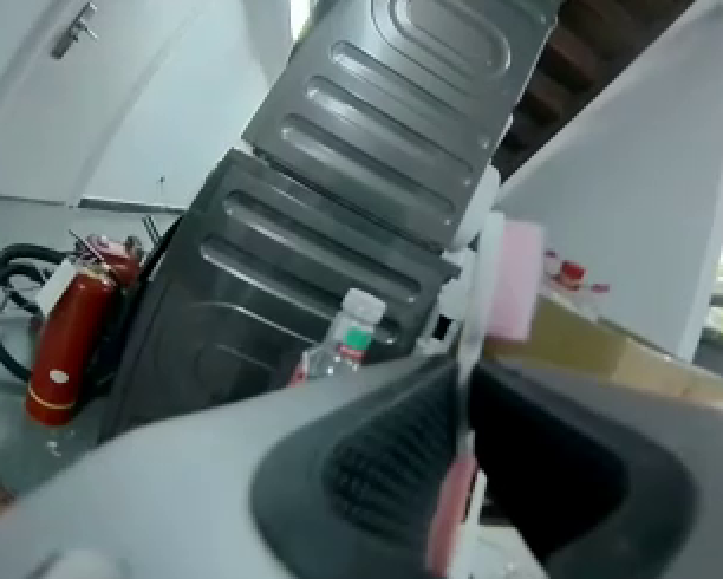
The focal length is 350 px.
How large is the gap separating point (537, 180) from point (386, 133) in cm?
172.8

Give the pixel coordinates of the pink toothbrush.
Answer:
(509, 277)

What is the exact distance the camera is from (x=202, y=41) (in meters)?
2.400

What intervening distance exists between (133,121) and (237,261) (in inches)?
96.90

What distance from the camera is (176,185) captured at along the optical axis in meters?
3.552

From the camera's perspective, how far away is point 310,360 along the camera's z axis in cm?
36.5

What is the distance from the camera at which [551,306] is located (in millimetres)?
711

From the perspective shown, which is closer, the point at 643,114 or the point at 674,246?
the point at 674,246

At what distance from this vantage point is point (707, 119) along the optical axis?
2.772 feet

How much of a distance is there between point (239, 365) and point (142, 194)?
308.1cm

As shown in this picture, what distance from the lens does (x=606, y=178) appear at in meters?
1.374

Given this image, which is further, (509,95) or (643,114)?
(643,114)

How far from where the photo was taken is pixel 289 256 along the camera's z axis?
2.276 feet

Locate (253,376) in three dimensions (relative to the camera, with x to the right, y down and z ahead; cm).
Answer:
(-20.8, 17.2, 72.9)

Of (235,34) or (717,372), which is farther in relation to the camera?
(235,34)

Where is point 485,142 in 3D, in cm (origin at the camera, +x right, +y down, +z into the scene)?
(26.4, -31.3, 69.2)

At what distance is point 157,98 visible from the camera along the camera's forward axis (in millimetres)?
2401

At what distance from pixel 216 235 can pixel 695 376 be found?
98.5cm
